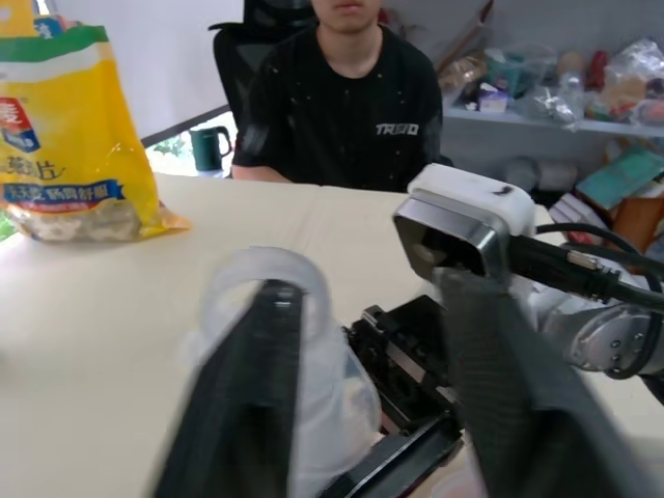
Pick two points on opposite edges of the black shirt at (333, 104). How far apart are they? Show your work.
Physical size ≈ 43.6 cm
Endpoints: (248, 96), (441, 116)
Apparent size = √((441 - 248)² + (116 - 96)²) = 194 px
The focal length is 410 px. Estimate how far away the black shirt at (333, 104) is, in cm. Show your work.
Depth = focal length × physical size / apparent size = 410 × 43.6 / 194 = 92.1 cm
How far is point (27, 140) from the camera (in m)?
0.411
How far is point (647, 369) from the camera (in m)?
0.230
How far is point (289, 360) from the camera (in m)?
0.080
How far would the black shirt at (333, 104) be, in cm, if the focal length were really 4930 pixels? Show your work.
Depth = focal length × physical size / apparent size = 4930 × 43.6 / 194 = 1108.0 cm
